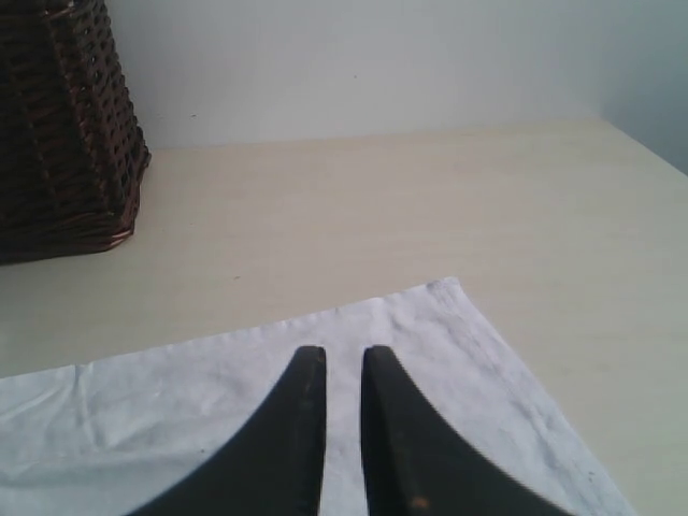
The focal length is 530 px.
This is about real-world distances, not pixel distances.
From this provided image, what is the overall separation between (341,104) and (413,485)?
630mm

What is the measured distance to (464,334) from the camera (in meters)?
0.381

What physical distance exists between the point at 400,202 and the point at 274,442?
1.570 ft

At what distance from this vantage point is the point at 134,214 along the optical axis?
0.533 m

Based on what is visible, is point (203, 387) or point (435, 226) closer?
point (203, 387)

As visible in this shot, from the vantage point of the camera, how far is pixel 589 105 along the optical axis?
69.7 centimetres

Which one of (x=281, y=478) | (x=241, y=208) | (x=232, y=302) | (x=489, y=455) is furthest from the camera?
(x=241, y=208)

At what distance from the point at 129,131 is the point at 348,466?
430 mm

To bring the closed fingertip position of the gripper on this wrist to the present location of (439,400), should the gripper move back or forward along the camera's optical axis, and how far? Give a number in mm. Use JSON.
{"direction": "forward", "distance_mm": 213}

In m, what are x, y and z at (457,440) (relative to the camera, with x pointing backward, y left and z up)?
(-0.080, -0.017, -0.030)

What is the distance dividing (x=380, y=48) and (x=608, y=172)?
292 millimetres

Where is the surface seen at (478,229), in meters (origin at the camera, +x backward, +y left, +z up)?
(-0.498, -0.128, 0.007)

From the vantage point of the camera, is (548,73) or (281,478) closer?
(281,478)

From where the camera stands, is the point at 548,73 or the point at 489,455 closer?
the point at 489,455

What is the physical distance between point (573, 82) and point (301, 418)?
0.698 metres

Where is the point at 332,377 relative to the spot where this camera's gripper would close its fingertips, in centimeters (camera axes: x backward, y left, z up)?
(-23.0, 0.8, -5.9)

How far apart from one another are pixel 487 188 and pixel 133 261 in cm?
35.9

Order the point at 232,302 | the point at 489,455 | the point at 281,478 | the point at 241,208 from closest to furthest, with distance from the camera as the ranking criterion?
the point at 281,478 < the point at 489,455 < the point at 232,302 < the point at 241,208

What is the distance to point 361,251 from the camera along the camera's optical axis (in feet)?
1.559

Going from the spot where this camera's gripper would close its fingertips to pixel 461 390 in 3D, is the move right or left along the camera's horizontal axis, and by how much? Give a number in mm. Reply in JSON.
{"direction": "right", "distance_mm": 74}

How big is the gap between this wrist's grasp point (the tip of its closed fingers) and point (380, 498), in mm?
33

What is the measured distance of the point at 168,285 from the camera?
44.3 centimetres

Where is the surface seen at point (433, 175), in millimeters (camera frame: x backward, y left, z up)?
(-594, -102, 69)

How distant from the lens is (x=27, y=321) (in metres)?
0.410

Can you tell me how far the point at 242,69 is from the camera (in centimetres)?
62.5

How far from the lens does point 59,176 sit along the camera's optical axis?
0.456 meters

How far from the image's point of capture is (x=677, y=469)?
11.43 inches
